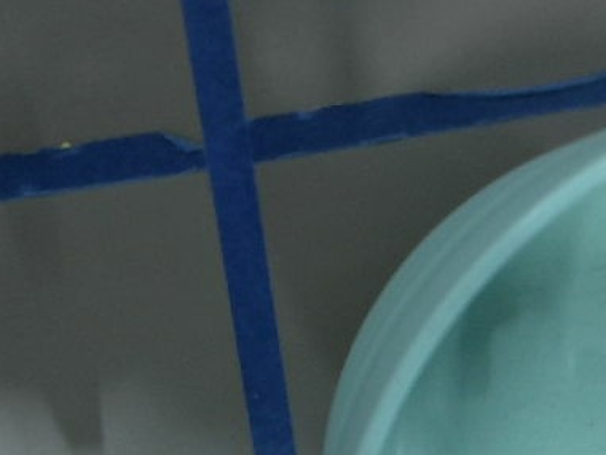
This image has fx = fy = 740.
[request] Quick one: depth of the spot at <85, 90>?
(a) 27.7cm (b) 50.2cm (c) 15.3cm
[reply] c
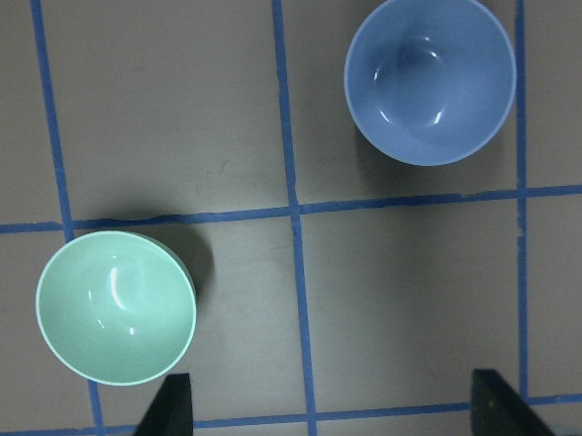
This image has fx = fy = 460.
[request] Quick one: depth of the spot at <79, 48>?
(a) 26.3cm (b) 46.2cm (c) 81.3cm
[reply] b
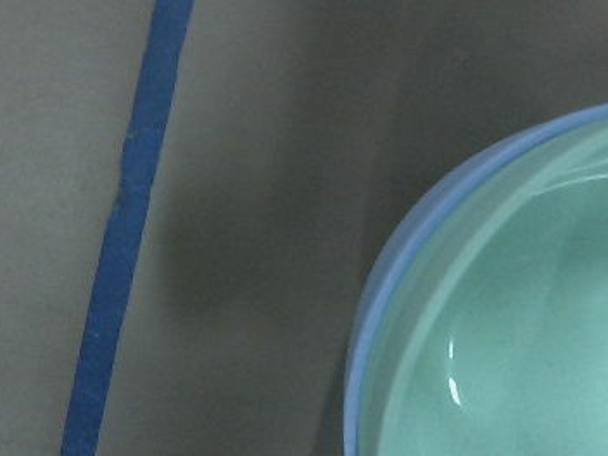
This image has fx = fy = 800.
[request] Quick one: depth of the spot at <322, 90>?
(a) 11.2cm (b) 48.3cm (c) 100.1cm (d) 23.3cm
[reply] d
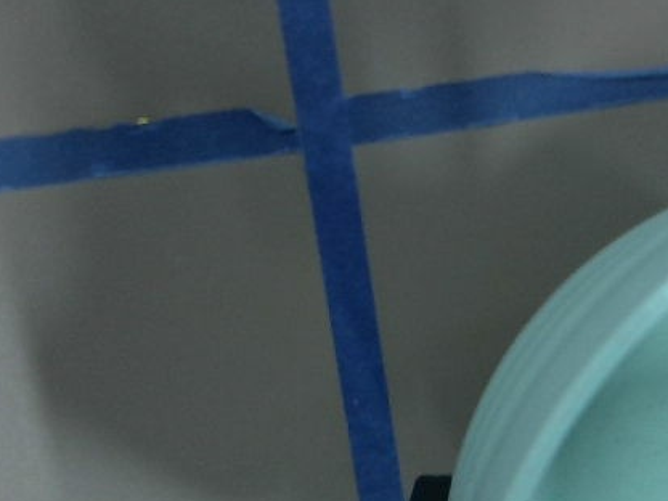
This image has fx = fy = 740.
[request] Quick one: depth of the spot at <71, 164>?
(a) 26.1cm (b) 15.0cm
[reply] b
